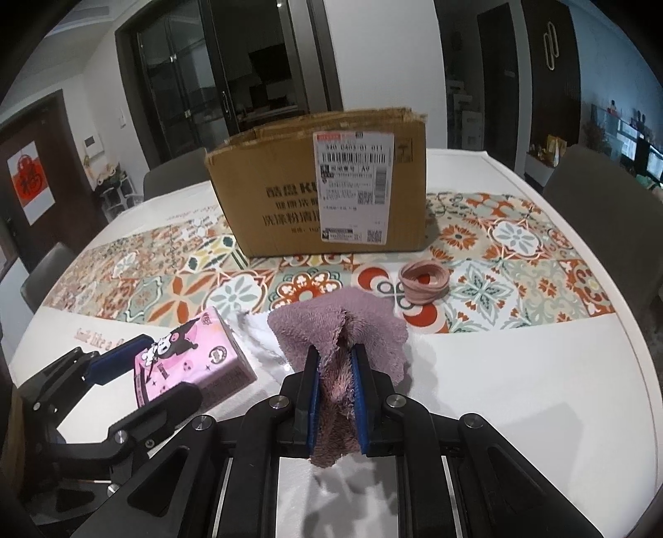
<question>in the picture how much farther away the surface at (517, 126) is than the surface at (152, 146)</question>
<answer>33.1 cm, approximately.</answer>
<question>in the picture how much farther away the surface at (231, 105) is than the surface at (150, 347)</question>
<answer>113.5 cm, approximately.</answer>
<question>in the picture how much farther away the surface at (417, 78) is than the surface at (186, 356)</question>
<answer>86.0 cm, approximately.</answer>
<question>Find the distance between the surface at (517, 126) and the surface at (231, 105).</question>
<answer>roughly 262.2 cm</answer>
